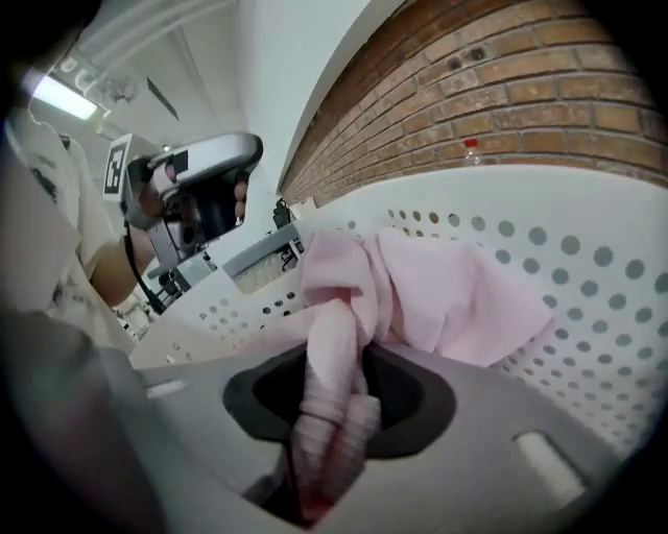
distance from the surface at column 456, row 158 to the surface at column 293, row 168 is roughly 193 cm
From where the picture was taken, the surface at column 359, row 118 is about 57 cm away.
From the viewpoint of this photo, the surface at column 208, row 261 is 335 cm away.
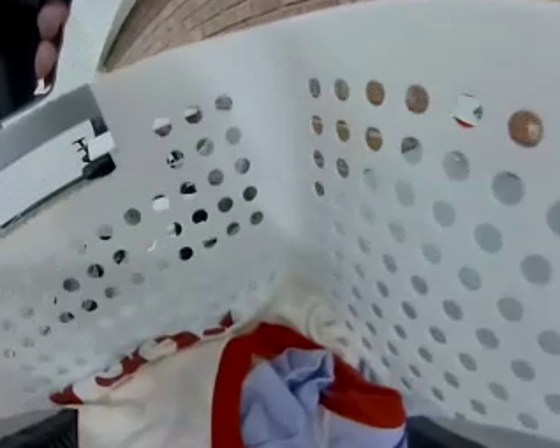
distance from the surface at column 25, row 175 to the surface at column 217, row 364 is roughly 14 cm
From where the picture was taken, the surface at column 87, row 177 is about 10 cm away.
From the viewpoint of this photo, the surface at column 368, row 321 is 14 cm away.
